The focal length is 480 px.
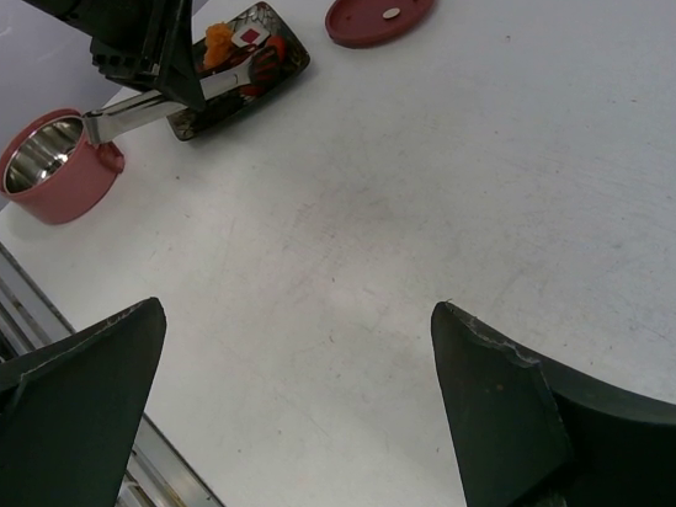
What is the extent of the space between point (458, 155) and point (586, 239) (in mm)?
142

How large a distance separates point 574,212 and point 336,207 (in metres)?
0.213

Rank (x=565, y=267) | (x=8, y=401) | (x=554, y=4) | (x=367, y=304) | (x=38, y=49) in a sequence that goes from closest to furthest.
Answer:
1. (x=8, y=401)
2. (x=565, y=267)
3. (x=367, y=304)
4. (x=554, y=4)
5. (x=38, y=49)

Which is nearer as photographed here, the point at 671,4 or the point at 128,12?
the point at 128,12

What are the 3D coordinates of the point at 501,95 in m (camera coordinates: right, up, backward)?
(0.164, 0.159, -0.491)

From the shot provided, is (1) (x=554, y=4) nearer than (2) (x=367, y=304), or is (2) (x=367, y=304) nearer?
(2) (x=367, y=304)

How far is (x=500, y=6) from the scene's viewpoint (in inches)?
21.86

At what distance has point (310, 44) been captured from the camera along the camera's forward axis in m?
0.635

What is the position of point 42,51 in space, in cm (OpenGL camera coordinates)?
(-42.9, 29.4, -67.8)

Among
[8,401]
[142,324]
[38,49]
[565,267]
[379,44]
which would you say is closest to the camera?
[8,401]

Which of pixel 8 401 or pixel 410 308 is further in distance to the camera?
pixel 410 308

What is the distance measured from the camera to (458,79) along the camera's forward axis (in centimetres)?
52.0

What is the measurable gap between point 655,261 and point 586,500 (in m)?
0.358

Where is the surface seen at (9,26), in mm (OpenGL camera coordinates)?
(-450, 311, -636)

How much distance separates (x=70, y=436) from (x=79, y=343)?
0.064 ft

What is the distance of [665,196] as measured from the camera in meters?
0.388

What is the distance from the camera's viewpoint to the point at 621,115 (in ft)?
1.431

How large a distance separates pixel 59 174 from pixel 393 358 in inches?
17.86

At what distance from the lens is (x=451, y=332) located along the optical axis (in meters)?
0.134

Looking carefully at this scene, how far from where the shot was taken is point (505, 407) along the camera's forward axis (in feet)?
0.317

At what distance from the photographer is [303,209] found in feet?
1.632

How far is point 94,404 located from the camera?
10.2 centimetres

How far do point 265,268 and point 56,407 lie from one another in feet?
1.279
